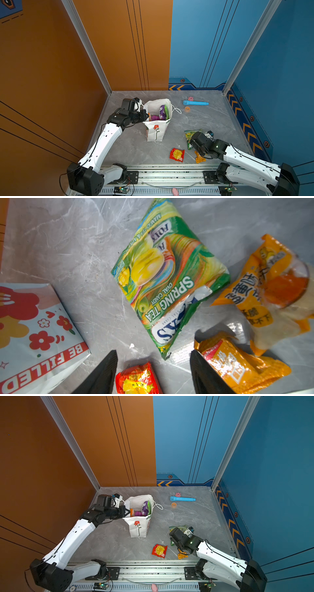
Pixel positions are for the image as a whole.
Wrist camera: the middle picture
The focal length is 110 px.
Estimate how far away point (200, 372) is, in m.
0.07
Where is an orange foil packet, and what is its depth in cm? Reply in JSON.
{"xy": [238, 367], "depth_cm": 10.8}
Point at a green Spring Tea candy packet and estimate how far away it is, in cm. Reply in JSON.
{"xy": [169, 279], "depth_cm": 11.8}
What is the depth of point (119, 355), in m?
0.22
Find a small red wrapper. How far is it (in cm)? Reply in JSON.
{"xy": [137, 379], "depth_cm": 17.2}
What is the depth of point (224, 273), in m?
0.11
